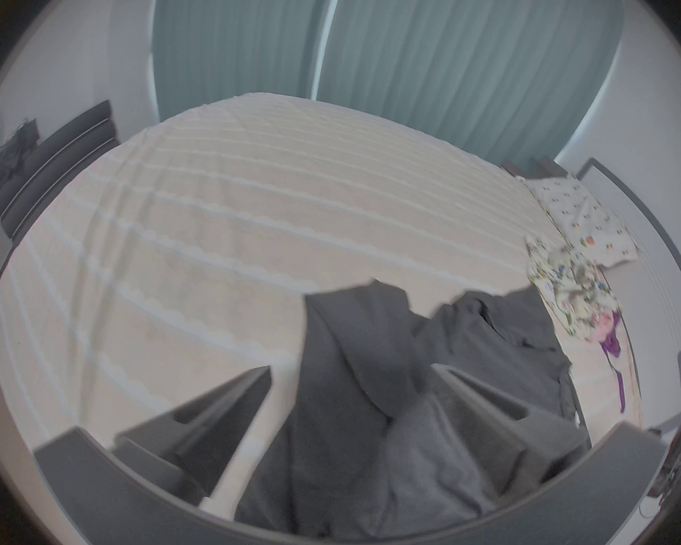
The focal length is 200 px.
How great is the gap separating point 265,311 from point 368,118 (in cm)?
94.3

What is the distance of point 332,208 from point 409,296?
0.557 feet

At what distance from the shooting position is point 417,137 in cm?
71.7

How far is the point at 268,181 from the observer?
300mm

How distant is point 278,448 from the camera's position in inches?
4.52

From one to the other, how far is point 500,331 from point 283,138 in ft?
1.90

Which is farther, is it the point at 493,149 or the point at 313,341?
the point at 493,149

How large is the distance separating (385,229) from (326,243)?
0.10m

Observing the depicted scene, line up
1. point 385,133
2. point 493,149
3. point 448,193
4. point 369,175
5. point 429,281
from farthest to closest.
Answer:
point 493,149, point 385,133, point 448,193, point 369,175, point 429,281

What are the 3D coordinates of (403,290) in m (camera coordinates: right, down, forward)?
(0.071, 0.021, 0.215)

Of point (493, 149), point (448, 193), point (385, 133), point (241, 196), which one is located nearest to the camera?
point (241, 196)

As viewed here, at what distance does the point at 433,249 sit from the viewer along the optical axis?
28.2 centimetres

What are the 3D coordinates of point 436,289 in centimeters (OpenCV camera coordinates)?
(12.3, 2.2, 23.7)

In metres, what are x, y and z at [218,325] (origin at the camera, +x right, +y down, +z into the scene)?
(-0.113, 0.049, 0.163)

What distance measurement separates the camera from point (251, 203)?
26.4cm

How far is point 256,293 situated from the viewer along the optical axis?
19.0 centimetres

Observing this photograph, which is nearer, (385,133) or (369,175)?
(369,175)

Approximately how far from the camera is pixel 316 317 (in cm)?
18.1

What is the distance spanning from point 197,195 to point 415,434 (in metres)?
0.40

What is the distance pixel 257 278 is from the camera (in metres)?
0.20

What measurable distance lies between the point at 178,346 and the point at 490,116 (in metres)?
1.70

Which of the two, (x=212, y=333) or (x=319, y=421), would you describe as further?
(x=212, y=333)

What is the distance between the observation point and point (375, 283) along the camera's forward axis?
21.4 cm
